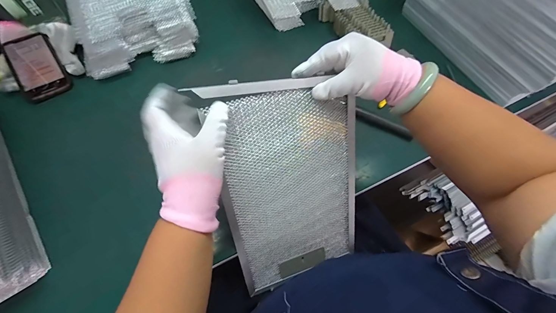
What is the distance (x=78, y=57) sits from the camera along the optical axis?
0.540 meters

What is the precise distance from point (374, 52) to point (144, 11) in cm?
44.8

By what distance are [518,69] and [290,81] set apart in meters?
0.496

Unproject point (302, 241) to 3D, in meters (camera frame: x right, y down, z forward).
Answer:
(0.042, 0.145, 0.441)

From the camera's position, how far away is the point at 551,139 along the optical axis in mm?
272

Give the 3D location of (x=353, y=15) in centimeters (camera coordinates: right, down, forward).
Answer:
(17.2, -32.1, 58.8)

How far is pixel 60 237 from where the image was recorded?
417 mm

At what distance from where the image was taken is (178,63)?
0.566 meters

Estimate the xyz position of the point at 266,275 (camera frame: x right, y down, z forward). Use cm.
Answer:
(-2.0, 20.4, 44.4)

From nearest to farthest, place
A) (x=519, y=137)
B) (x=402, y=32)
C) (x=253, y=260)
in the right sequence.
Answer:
(x=519, y=137), (x=253, y=260), (x=402, y=32)

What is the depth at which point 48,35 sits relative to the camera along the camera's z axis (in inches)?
21.17

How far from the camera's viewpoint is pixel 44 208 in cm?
41.8

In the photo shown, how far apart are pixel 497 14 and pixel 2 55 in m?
0.976

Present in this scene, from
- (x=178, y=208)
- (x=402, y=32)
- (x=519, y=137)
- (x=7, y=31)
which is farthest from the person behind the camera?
(x=402, y=32)

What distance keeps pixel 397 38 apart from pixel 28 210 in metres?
0.875

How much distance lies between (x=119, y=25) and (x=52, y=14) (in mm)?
211

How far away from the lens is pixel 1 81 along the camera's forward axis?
1.625ft

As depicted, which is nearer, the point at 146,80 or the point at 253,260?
the point at 253,260

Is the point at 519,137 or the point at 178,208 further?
the point at 519,137

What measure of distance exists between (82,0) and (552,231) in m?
0.738

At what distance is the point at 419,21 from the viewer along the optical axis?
0.637 metres

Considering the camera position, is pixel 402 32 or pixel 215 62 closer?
pixel 215 62

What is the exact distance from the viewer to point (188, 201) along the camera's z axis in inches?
9.66
